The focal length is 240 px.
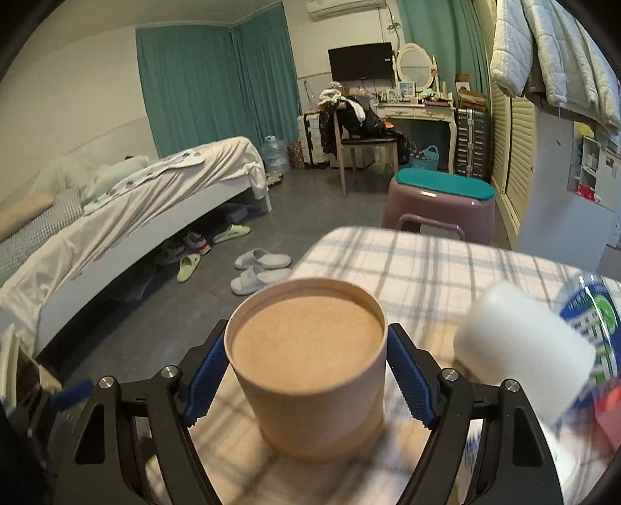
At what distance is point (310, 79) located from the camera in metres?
2.376

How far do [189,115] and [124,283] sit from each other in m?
2.323

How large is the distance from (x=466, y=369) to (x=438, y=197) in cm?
50.7

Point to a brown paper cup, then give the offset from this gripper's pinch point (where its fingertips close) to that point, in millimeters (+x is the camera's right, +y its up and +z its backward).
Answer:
(311, 365), offset (-1, -4, 43)

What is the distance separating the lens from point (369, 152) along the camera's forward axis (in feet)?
7.821

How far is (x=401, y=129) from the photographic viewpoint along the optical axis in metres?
2.009

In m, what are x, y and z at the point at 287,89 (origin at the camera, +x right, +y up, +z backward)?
(-0.302, 2.294, -2.616)

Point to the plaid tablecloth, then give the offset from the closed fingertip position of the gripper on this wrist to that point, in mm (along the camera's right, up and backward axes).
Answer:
(427, 264), offset (134, 32, -125)

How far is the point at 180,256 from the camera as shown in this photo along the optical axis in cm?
136.2

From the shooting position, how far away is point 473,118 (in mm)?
1398

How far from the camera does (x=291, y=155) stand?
2.727 metres

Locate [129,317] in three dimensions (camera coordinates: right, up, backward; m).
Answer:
(-0.981, -0.308, -1.005)

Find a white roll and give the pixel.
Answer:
(524, 350)

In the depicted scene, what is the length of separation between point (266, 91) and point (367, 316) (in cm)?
368.9

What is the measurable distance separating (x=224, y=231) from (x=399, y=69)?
229.0 centimetres

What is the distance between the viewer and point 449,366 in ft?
0.500

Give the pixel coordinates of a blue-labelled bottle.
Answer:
(590, 323)

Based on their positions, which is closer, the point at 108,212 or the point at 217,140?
the point at 108,212

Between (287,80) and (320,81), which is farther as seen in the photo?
(287,80)

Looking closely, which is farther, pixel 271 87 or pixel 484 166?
pixel 271 87

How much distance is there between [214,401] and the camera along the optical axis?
15.7 centimetres
